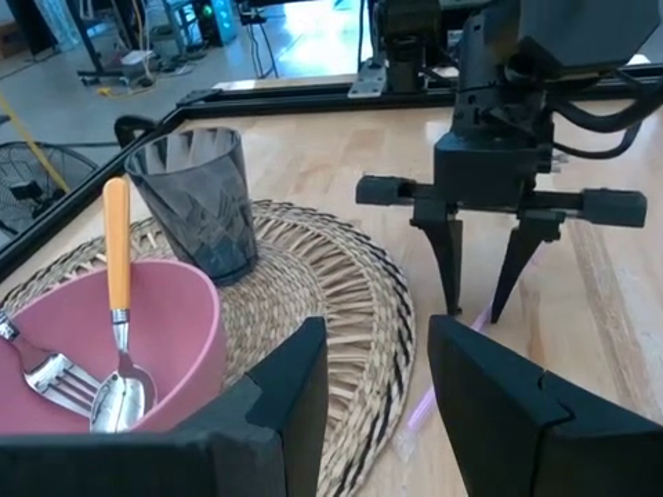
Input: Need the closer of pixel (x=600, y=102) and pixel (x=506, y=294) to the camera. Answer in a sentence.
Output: Between pixel (x=600, y=102) and pixel (x=506, y=294), the one more in the foreground is pixel (x=506, y=294).
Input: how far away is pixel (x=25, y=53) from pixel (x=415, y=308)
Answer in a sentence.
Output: Measured in 3D, the distance from pixel (x=415, y=308) to pixel (x=25, y=53) is 646.7 cm.
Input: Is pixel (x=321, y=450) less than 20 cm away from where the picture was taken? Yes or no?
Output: Yes.
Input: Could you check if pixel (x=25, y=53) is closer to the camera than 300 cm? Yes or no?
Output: No.
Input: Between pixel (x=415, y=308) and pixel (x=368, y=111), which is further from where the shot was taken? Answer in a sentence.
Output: Ranking pixel (x=368, y=111) and pixel (x=415, y=308) by depth, the farther comes out as pixel (x=368, y=111).
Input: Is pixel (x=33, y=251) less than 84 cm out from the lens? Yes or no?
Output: Yes.
